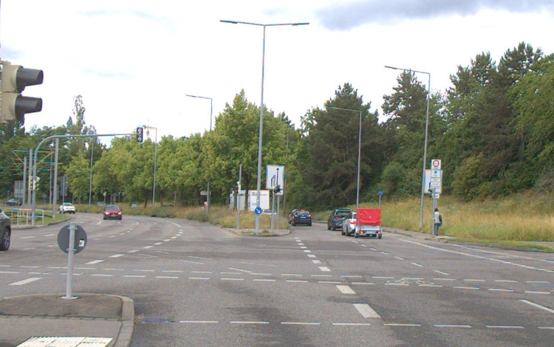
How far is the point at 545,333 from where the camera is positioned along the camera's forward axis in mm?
9391

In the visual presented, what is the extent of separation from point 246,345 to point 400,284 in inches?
304

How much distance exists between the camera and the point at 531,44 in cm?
7075

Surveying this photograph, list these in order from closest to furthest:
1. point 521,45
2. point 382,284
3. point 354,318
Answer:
point 354,318, point 382,284, point 521,45

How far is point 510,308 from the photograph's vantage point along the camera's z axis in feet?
38.6

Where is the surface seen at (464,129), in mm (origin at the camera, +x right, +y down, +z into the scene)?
(19066, -4279, 77264)

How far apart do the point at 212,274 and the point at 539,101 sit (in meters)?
50.0

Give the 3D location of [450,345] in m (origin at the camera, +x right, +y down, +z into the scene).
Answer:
(1.95, 1.84, 8.49)

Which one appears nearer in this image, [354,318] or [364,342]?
[364,342]

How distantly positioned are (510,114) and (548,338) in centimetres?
6539

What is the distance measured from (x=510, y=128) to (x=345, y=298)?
60313mm

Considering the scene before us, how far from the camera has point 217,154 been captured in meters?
62.0

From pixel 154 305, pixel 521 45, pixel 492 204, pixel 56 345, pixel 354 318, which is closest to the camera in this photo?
pixel 56 345

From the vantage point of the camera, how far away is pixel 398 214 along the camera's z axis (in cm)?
6693

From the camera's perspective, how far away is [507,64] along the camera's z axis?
7004cm

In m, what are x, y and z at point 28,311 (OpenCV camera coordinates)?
(-3.33, 1.77, 10.26)

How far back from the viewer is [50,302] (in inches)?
424

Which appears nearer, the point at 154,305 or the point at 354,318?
the point at 354,318

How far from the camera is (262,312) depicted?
1105 centimetres

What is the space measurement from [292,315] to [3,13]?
5.32 m

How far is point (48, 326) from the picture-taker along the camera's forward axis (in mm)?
9238

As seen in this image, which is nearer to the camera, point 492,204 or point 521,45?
point 492,204

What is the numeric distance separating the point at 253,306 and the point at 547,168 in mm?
59699
